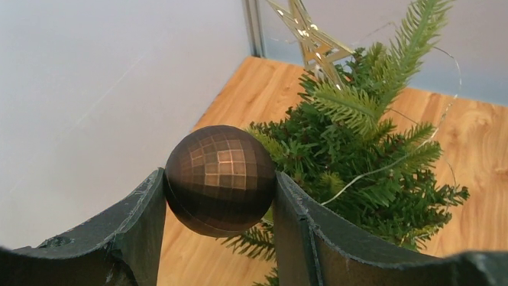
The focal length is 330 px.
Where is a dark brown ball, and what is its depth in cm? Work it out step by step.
Position in the image: (221, 172)
Edges: (220, 125), (220, 236)
Size in the image = 236 - 125 = 111 px
Actual size ≈ 4.5 cm
Depth = focal length * actual size / size in the image = 330 * 4.5 / 111 = 13.4 cm
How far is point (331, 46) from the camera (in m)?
0.188
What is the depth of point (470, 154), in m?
0.587
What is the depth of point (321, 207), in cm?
10.4
